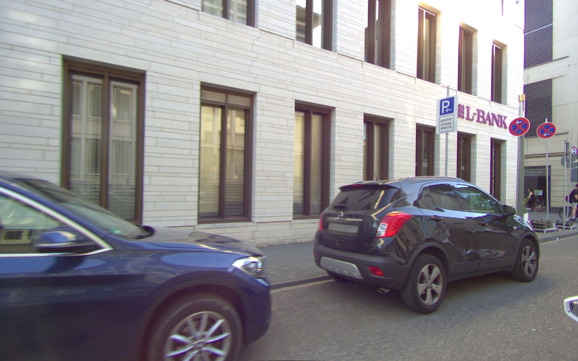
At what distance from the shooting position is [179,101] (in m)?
6.20

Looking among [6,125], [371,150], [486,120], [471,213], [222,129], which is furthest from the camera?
[486,120]

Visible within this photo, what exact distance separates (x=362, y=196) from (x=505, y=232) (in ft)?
8.63

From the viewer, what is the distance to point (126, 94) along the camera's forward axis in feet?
20.5

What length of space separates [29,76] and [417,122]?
10306 mm

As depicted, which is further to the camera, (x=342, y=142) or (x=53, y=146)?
(x=342, y=142)

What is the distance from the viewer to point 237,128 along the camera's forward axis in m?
7.29

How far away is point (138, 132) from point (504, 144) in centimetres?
1454

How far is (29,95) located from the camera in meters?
4.99

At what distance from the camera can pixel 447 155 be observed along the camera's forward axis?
11017mm

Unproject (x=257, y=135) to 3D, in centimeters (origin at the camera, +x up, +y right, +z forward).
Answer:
(108, -81, 710)

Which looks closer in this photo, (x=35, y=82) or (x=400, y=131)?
(x=35, y=82)

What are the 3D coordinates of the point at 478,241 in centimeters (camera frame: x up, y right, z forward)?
(-80, 267, 423)

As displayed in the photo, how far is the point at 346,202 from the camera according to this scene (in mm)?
4108

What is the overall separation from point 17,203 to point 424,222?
3.80m

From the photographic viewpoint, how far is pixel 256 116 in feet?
23.2

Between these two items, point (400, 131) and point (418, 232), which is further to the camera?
point (400, 131)

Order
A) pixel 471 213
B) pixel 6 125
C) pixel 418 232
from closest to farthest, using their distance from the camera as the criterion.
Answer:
pixel 418 232, pixel 471 213, pixel 6 125

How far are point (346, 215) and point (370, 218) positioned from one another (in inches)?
14.6

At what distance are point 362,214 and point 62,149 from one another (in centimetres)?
540

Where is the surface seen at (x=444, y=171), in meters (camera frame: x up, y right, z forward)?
(0.40, 5.67, 10.96)

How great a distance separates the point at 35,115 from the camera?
5.01m

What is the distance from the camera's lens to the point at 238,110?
7.37 metres
